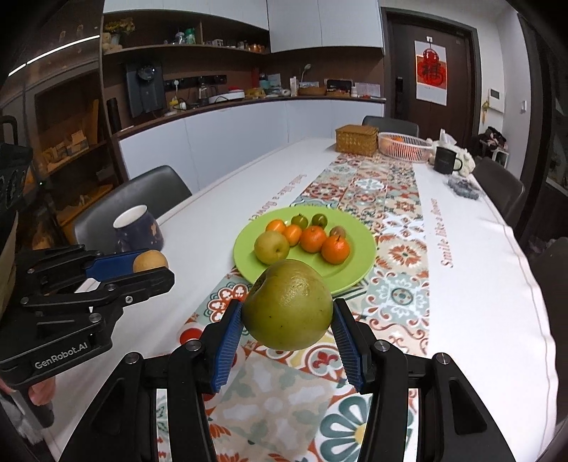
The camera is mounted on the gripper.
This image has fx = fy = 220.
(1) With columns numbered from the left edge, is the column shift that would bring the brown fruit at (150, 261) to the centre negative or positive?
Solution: Positive.
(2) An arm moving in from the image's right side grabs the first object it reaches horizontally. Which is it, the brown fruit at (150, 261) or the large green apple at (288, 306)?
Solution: The large green apple.
